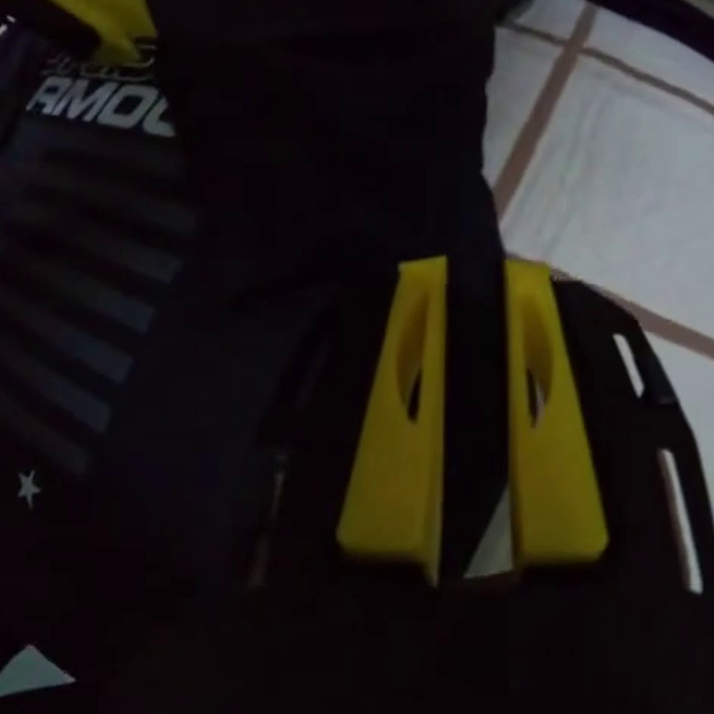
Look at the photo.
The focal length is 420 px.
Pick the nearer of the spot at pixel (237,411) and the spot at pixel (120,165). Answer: It looks like the spot at pixel (237,411) is nearer.
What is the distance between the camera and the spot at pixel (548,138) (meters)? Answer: The camera is 0.290 m from the spot at pixel (548,138).
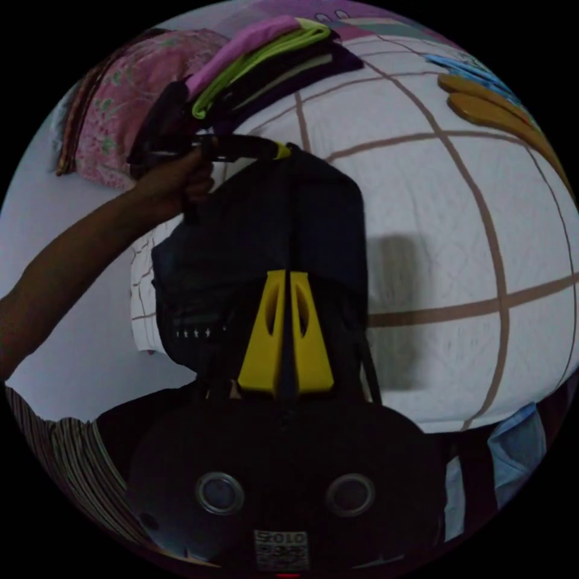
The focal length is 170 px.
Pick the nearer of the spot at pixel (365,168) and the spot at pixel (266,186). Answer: It looks like the spot at pixel (365,168) is nearer.
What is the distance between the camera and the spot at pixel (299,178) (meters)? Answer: The camera is 0.248 m from the spot at pixel (299,178).
